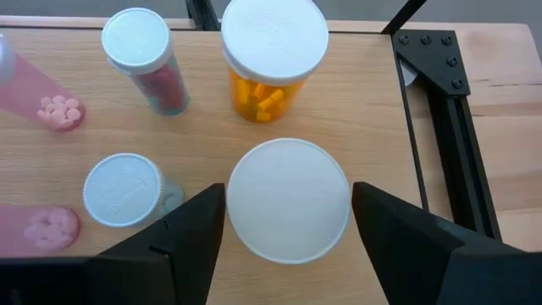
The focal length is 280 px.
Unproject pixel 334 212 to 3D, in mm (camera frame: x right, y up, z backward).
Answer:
(22, -20, -94)

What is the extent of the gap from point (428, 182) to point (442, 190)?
1.3 cm

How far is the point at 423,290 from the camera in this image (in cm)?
6.7

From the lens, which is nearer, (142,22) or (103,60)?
(142,22)

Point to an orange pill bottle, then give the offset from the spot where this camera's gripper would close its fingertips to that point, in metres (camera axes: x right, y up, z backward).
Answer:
(273, 63), offset (-0.009, 0.054, -0.001)

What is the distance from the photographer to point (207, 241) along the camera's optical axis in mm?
84

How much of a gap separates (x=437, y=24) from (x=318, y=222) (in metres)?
0.256

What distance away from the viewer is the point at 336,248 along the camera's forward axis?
16.1 centimetres

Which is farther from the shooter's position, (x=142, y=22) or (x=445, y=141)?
(x=445, y=141)

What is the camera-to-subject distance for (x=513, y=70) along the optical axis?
260 mm

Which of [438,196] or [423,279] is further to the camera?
[438,196]

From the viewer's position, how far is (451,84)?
0.224m

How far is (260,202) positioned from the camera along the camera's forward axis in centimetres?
9.3

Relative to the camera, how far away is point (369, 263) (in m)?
0.162

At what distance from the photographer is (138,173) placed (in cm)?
9.8

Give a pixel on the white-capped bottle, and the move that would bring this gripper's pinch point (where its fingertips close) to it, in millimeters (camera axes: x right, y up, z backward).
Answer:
(288, 201), offset (-4, 2, 16)

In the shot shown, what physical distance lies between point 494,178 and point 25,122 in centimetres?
34.4

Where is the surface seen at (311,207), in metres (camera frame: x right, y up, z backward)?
(0.014, -0.019, -0.093)
